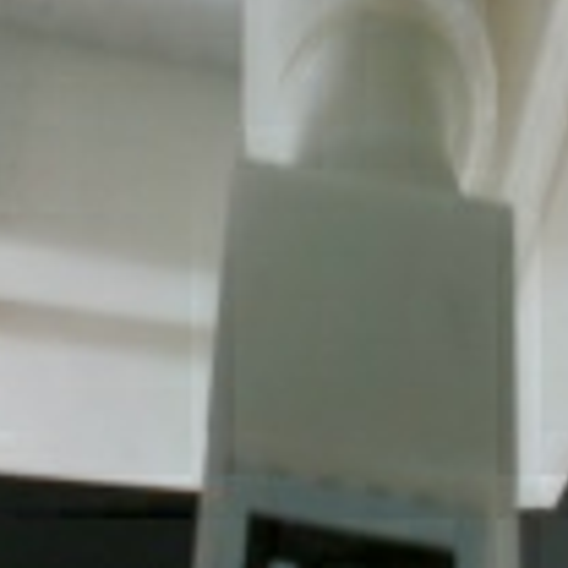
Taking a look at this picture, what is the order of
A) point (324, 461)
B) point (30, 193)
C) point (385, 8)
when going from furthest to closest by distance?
point (30, 193)
point (385, 8)
point (324, 461)

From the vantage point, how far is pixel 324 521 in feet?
0.274

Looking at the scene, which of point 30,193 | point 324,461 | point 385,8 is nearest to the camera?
point 324,461

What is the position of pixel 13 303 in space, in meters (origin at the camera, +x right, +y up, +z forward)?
(-0.040, -0.002, 0.130)

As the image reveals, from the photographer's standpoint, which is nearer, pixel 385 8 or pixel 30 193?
pixel 385 8

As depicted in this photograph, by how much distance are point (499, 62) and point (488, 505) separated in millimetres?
50

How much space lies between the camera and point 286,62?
0.355 feet

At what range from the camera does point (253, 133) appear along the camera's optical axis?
11.4 centimetres

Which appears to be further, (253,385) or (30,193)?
(30,193)

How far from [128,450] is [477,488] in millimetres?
74

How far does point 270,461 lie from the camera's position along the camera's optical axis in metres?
0.085

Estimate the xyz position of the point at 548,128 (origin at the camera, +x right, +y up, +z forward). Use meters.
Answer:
(0.036, 0.012, 0.115)

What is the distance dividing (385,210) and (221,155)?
0.160 ft

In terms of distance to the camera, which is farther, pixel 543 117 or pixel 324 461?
pixel 543 117

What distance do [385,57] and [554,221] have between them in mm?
35

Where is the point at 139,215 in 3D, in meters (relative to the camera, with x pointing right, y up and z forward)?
(-0.021, 0.006, 0.130)

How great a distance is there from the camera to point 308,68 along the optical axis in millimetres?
106

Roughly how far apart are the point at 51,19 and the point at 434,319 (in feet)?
0.253

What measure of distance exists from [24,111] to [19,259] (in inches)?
0.62

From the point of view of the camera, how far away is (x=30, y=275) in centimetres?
12.7

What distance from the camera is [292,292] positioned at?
90 millimetres

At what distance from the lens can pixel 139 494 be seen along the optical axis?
0.201 m

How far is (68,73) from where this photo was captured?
5.48 inches
